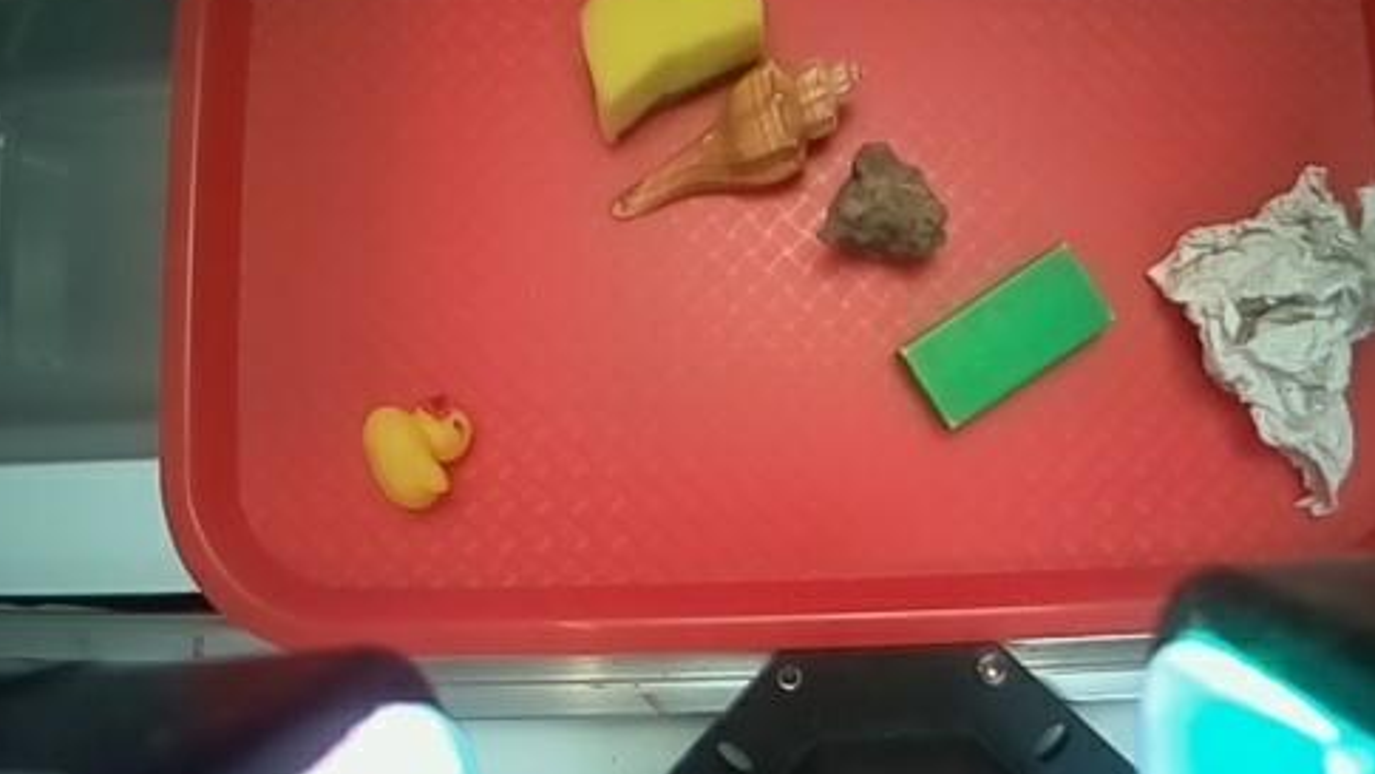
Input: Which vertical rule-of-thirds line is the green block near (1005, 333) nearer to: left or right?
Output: Right
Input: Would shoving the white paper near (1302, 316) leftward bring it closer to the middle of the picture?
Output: Yes
